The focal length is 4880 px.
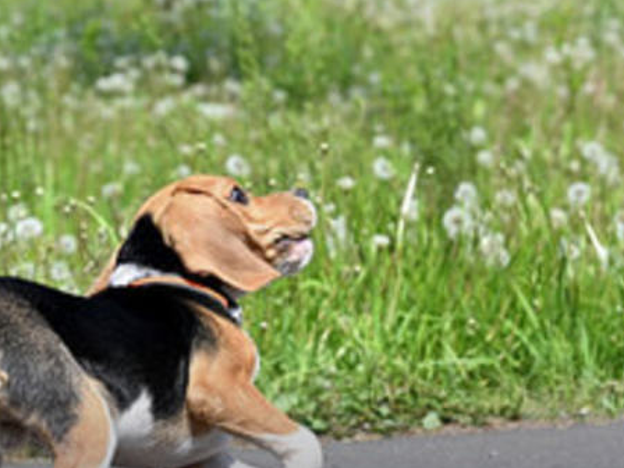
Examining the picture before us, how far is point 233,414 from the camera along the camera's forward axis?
25.8 ft

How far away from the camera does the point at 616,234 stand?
13.3 meters

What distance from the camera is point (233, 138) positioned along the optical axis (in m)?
15.9

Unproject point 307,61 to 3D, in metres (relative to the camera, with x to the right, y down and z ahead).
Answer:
(-0.02, -0.57, 16.23)

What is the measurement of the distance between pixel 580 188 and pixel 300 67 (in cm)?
493

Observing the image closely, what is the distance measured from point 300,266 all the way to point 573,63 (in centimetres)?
986

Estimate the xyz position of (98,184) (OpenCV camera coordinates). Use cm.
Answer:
(-69, -16, 1568)

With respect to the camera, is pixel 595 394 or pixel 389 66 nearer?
pixel 595 394

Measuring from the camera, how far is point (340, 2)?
876 inches

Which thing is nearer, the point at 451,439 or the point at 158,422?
the point at 158,422

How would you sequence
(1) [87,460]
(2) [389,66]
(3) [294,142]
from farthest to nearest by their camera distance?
1. (2) [389,66]
2. (3) [294,142]
3. (1) [87,460]

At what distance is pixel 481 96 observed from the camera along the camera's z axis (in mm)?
17590

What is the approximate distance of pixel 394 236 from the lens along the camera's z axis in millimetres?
13109

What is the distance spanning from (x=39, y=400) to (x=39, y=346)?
9cm

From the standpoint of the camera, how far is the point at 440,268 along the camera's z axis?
12.8 metres

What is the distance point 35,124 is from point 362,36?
3.21 metres

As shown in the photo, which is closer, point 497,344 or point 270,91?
point 497,344

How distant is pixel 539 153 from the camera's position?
51.3ft

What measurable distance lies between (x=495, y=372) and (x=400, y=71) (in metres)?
5.87

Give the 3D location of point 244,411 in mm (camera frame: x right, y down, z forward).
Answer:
(-109, 287, 7882)

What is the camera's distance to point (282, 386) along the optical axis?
11.8 meters

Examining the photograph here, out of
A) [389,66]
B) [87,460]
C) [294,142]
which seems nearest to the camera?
[87,460]

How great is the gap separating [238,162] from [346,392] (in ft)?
5.08
